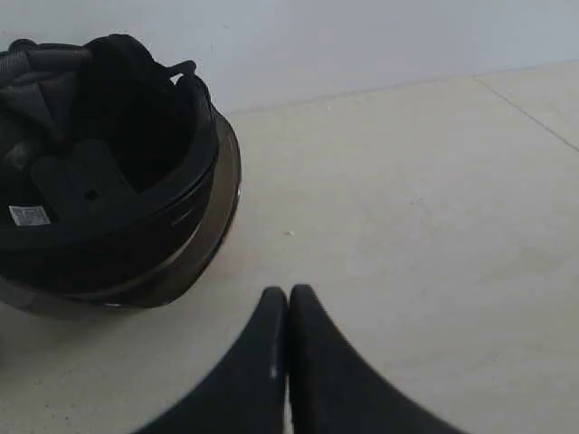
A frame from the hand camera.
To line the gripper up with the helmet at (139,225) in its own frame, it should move 79 millimetres to the left and 27 millimetres down.
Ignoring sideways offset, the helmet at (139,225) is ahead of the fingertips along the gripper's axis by 122 millimetres.
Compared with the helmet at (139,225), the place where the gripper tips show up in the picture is lower.
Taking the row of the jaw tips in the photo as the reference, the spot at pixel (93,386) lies below it.
